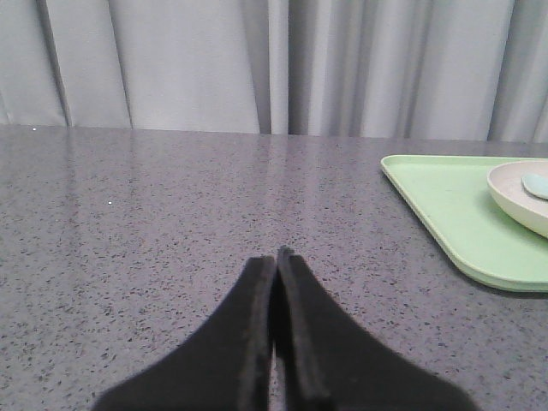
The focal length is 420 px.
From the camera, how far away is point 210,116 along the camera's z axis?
0.638m

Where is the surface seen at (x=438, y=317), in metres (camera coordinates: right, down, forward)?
(0.097, 0.077, 0.250)

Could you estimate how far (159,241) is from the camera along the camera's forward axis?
324 millimetres

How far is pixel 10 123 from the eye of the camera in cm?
63.9

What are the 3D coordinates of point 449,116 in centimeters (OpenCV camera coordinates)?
(26.5, -10.7, 64.2)

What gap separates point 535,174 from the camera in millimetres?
437

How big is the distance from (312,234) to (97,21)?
44.7 cm

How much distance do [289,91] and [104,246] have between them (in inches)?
15.94

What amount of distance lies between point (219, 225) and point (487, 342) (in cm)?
20.8

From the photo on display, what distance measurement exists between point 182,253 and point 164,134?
349 millimetres

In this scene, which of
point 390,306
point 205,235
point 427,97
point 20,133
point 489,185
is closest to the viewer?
point 390,306

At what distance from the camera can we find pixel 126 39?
602 millimetres

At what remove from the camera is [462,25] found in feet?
1.951

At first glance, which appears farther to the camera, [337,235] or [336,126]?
[336,126]

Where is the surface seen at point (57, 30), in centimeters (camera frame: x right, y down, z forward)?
(-29.6, -21.3, 57.9)

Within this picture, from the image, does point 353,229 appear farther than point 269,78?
No

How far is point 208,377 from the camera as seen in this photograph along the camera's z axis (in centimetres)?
6.3

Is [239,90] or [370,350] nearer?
[370,350]

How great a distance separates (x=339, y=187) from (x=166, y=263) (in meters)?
0.211

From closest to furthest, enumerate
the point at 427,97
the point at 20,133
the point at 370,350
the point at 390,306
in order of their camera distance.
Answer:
the point at 370,350 < the point at 390,306 < the point at 20,133 < the point at 427,97

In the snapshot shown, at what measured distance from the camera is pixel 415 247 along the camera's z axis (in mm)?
327

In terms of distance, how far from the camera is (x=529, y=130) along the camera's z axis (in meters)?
0.646

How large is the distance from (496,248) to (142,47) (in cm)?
51.7
